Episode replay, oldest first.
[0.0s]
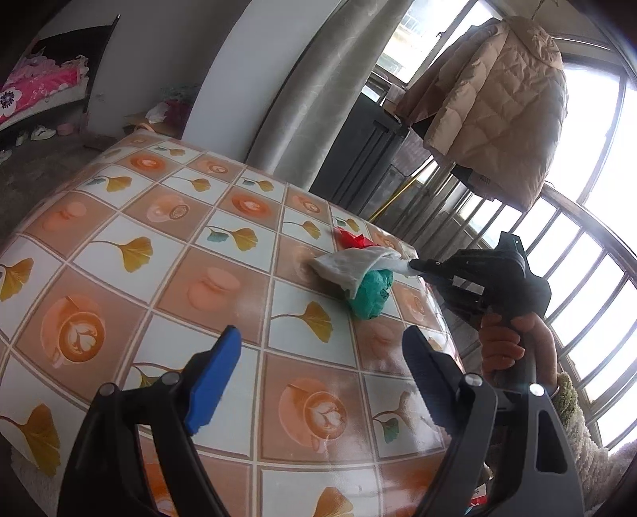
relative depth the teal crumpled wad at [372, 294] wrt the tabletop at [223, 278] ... 3.9 centimeters.
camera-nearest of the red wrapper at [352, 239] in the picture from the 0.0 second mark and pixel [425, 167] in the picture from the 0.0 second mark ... The red wrapper at [352, 239] in the picture from the 0.0 second mark.
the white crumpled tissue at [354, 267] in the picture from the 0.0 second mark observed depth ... 28.7 centimeters.
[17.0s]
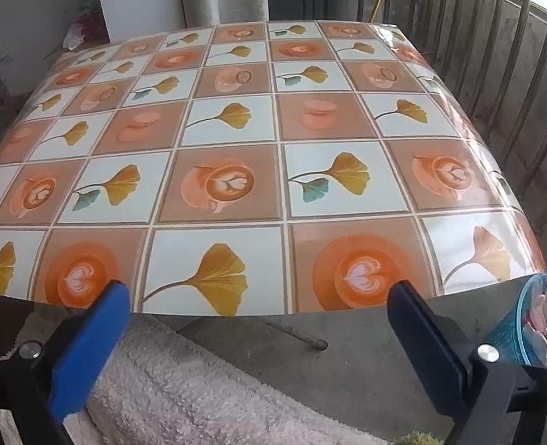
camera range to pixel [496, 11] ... 77.3 centimeters.
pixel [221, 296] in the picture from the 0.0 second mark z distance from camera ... 21.5 centimeters.
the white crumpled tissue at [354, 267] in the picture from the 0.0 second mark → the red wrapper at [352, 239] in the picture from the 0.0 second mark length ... 14.9 centimeters.
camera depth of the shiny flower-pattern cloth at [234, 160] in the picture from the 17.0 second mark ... 27.8 centimeters.
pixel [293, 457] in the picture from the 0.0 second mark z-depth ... 13.2 centimeters.
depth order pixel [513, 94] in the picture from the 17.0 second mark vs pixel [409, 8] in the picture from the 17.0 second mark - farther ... Pixel [409, 8] in the picture from the 17.0 second mark.
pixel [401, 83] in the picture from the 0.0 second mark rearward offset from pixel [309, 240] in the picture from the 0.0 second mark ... 83.1 centimeters.
